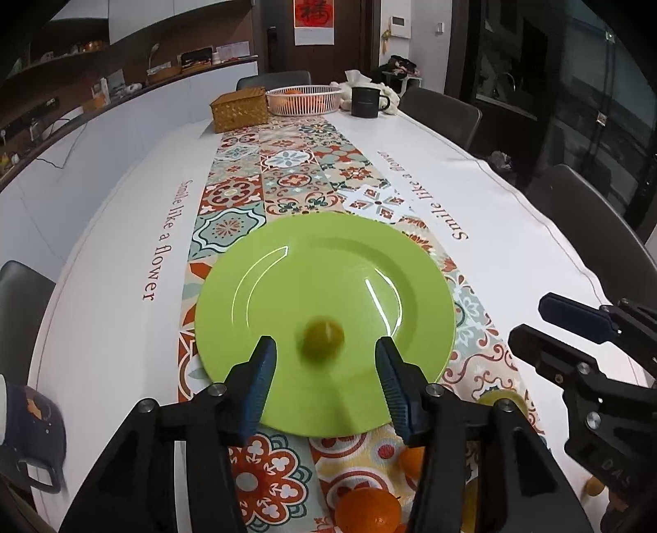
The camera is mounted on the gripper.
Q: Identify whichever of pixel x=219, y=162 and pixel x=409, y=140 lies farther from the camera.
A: Pixel x=409, y=140.
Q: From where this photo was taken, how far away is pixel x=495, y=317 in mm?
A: ~208 mm.
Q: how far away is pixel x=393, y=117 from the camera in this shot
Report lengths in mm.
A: ~662 mm.
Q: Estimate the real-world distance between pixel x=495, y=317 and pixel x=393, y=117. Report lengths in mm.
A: ~716 mm.
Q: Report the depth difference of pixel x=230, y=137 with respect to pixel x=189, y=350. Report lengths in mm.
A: ~357 mm.
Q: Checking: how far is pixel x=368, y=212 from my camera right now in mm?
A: ~308 mm.
